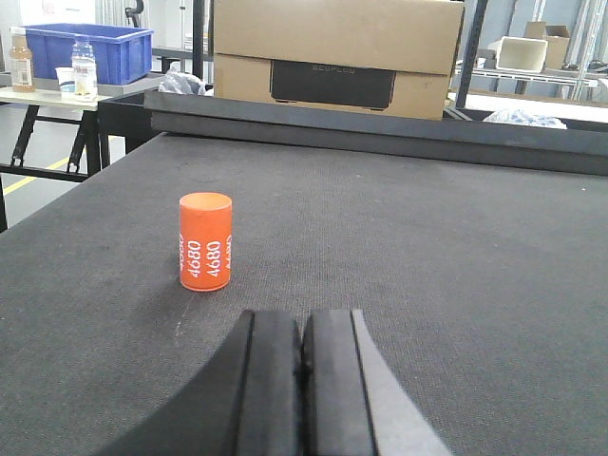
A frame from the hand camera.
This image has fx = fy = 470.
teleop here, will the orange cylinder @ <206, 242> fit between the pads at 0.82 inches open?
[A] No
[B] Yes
[A] No
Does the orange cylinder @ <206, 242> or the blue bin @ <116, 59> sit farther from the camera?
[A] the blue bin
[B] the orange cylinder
[A] the blue bin
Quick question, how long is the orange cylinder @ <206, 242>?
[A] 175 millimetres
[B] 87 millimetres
[B] 87 millimetres
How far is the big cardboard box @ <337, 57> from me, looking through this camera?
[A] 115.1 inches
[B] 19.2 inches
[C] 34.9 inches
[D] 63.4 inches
[C] 34.9 inches
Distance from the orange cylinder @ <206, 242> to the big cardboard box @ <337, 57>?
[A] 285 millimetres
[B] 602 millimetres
[B] 602 millimetres
